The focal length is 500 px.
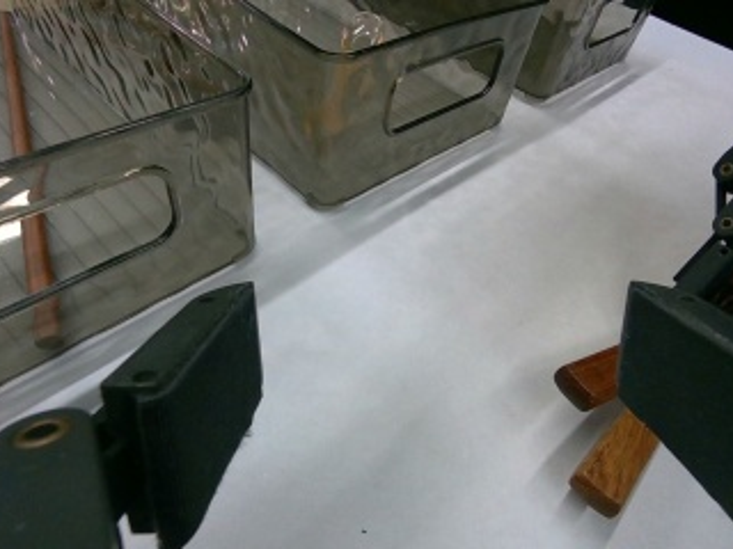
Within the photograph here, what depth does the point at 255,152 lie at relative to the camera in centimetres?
25.4

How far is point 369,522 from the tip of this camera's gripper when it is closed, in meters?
0.079

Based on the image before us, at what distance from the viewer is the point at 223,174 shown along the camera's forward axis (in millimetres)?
174

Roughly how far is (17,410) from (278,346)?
0.267ft

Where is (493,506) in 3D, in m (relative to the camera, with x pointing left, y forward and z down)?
(-0.041, 0.156, 0.075)

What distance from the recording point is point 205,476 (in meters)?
0.075

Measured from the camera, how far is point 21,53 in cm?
29.2

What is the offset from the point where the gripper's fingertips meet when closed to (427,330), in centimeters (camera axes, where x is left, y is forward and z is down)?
(-0.7, 8.7, 1.5)

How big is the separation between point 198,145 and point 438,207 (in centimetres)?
12.9

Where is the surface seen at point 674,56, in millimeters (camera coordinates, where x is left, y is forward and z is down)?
(-278, 428, -198)

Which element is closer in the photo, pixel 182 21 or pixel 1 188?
pixel 1 188

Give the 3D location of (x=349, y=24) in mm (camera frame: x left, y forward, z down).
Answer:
(12, 370, -186)

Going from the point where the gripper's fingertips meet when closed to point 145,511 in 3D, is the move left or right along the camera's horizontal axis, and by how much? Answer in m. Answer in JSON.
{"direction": "left", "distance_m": 0.047}

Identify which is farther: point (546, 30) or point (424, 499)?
point (546, 30)

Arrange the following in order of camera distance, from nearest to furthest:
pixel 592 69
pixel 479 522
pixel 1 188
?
pixel 1 188, pixel 479 522, pixel 592 69

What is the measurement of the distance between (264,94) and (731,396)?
206 mm

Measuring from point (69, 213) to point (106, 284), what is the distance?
6.8 centimetres

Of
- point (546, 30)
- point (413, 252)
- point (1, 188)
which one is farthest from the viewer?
point (546, 30)

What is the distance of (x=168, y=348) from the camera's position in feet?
0.241

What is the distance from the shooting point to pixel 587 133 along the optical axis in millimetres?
318

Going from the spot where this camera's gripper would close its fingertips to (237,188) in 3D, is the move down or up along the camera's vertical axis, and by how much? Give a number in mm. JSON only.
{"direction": "up", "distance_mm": 39}

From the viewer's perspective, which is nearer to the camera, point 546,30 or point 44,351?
point 44,351

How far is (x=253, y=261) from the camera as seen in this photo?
212 mm

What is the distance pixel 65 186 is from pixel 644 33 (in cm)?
51.5

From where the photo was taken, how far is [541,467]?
0.166m

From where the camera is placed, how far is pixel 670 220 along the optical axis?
10.53 inches

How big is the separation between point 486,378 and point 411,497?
0.178 ft
